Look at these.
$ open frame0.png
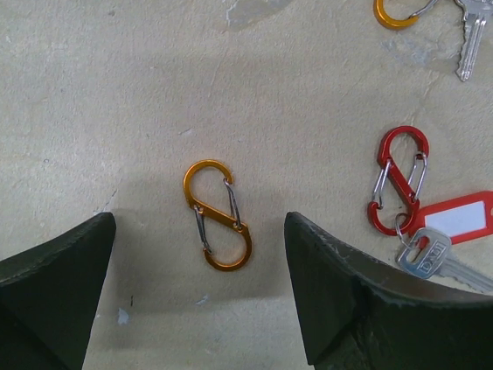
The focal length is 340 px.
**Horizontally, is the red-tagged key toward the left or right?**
Right.

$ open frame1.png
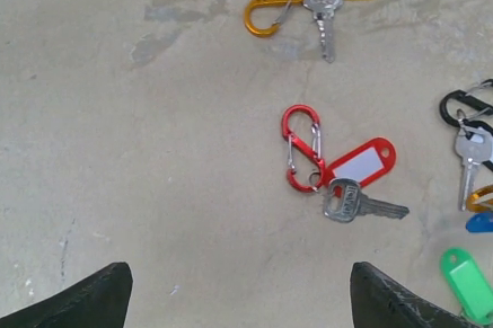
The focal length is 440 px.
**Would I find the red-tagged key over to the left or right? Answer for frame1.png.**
Right.

